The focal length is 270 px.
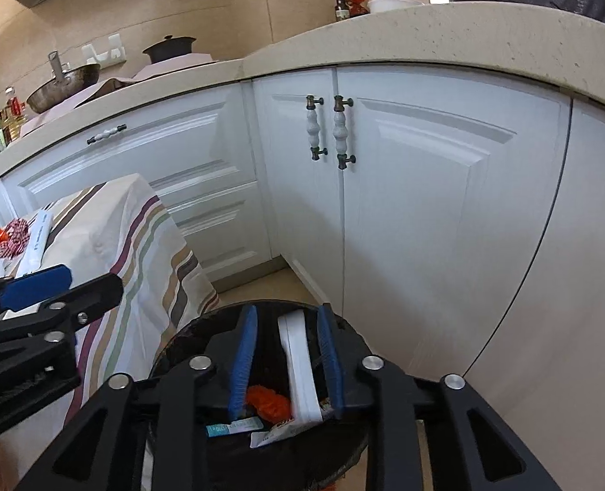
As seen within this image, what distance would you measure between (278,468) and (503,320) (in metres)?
0.321

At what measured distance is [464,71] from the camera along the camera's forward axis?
18.7 cm

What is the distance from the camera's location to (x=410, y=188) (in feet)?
1.093

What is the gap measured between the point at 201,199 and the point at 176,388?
0.782m

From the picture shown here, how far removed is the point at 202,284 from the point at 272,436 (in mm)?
397

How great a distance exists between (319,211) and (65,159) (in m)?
0.694

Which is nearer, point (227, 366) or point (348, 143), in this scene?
point (227, 366)

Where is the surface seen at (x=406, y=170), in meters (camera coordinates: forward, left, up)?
(0.326, -0.135, 0.096)

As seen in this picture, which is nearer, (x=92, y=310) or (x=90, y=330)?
(x=92, y=310)

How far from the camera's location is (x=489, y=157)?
21.3 centimetres

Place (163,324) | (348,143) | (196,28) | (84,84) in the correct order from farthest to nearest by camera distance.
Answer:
(196,28) → (84,84) → (348,143) → (163,324)

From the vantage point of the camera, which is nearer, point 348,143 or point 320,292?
point 348,143

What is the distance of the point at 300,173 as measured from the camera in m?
0.615

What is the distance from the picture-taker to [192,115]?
0.632 meters

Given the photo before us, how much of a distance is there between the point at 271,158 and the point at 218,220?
0.264m

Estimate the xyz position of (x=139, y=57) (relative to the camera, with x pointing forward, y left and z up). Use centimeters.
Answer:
(82.1, 70.0, 83.0)

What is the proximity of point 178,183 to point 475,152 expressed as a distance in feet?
2.384

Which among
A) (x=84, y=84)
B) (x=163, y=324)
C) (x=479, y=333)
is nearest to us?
(x=479, y=333)

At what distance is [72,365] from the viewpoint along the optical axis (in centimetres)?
5.8

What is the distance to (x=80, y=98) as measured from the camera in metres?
0.490

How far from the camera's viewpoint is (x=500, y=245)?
0.233 meters

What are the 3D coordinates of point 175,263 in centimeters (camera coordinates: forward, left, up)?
(49.2, 24.7, -3.6)

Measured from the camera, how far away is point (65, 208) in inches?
12.83
